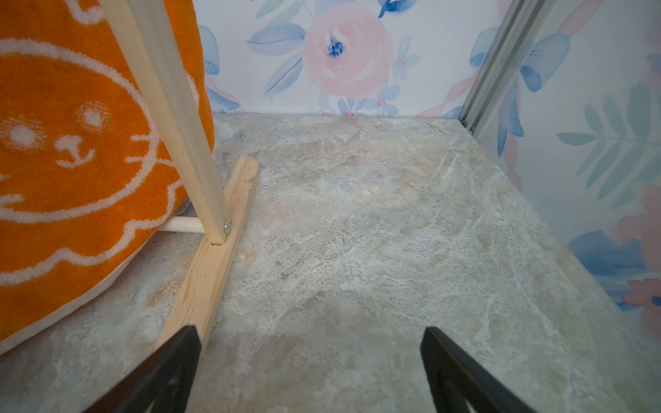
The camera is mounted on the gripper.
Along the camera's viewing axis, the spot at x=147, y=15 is 104 mm out.
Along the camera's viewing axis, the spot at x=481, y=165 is 328 mm out.
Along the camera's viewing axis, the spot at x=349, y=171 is 302 mm out.
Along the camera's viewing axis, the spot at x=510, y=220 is 262 mm out.
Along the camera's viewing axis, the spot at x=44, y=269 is 140 mm out.
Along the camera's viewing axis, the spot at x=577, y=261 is 228 mm out.
